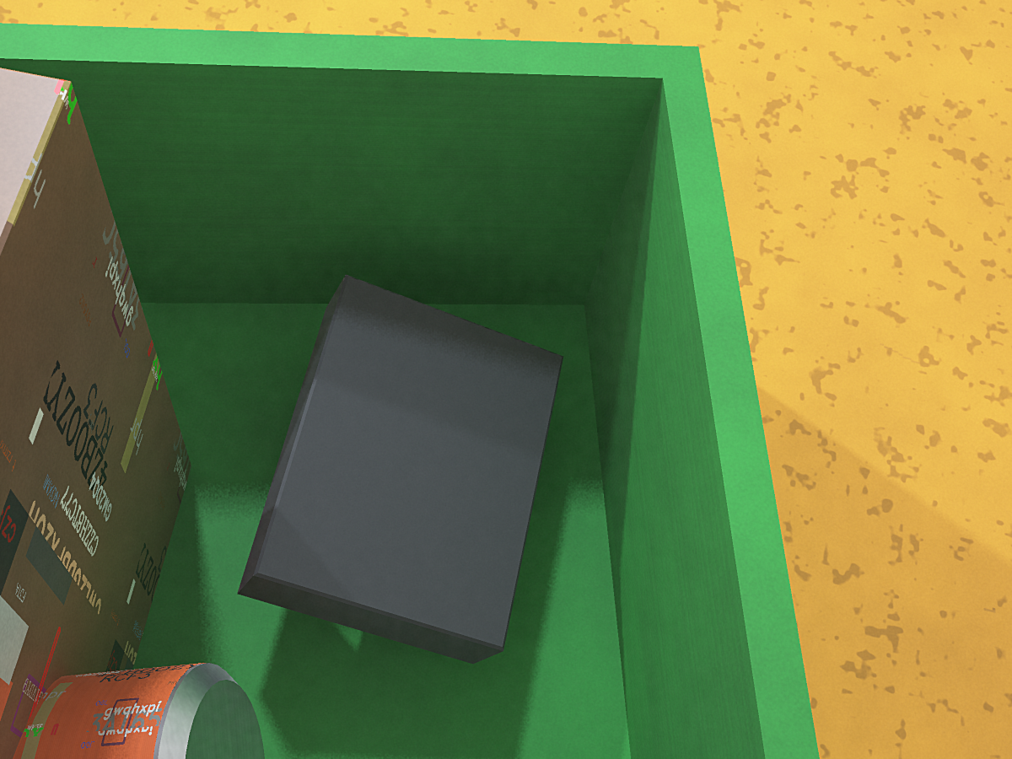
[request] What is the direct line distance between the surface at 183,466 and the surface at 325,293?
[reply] around 3.0 inches
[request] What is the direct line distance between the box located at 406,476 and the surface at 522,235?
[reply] around 3.5 inches
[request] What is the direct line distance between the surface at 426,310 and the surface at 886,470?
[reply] around 6.6 inches
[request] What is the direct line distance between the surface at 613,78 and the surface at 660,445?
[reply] around 3.8 inches
